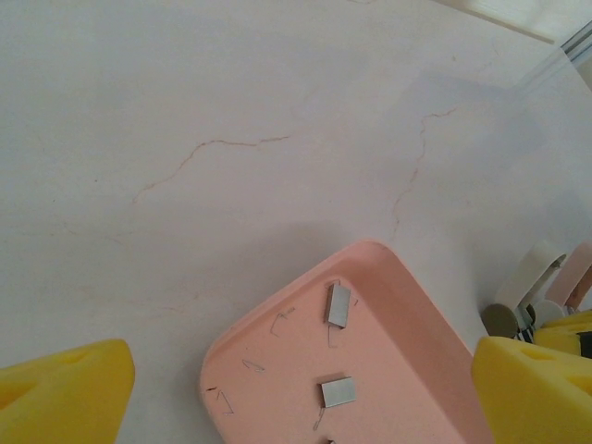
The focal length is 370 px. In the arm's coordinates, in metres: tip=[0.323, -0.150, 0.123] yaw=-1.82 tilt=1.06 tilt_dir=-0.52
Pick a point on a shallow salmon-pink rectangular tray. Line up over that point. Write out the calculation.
Shallow salmon-pink rectangular tray: pixel (407, 305)
Spot straight below the gripper: (209, 397)
Gap right in the picture ≈ 0.106 m
Gap up in the picture ≈ 0.052 m
Picture right, in the arm's axes = (cos(yaw), sin(yaw)) = (cos(-1.82), sin(-1.82)) = (-0.247, -0.969)
Picture up, in the arm's axes = (-sin(yaw), cos(yaw)) = (0.969, -0.247)
Move = gap right · picture right + gap up · picture up = 0.106 · (-0.247, -0.969) + 0.052 · (0.969, -0.247) = (0.024, -0.116) m
New position = tip + move = (0.323, -0.150) + (0.024, -0.116) = (0.347, -0.266) m
Length of the move = √(0.024² + (-0.116)²) = 0.118 m
Lined up to begin with (within 0.02 m)? 0.118 ≥ 0.02, so no
